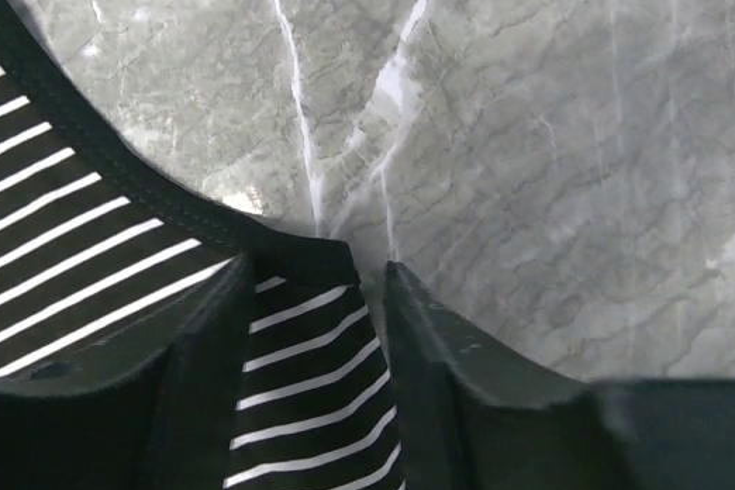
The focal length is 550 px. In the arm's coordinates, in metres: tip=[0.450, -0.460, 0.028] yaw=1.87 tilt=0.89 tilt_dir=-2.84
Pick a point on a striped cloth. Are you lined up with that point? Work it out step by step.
Striped cloth: pixel (27, 258)
Spot straight below the gripper: (319, 270)
Error right in the picture ≈ -0.084 m
Error up in the picture ≈ 0.002 m
Picture right, in the arm's axes = (cos(yaw), sin(yaw)) = (cos(1.87), sin(1.87)) = (-0.295, 0.956)
Picture up, in the arm's axes = (-sin(yaw), cos(yaw)) = (-0.956, -0.295)
Move = error right × picture right + error up × picture up = -0.084 × (-0.295, 0.956) + 0.002 × (-0.956, -0.295) = (0.023, -0.081) m
Goal = tip + move = (0.450, -0.460) + (0.023, -0.081) = (0.473, -0.541) m
Length of the move = √(0.023² + (-0.081)²) = 0.084 m
Lined up (within 0.02 m)? 0.084 ≥ 0.02, so no
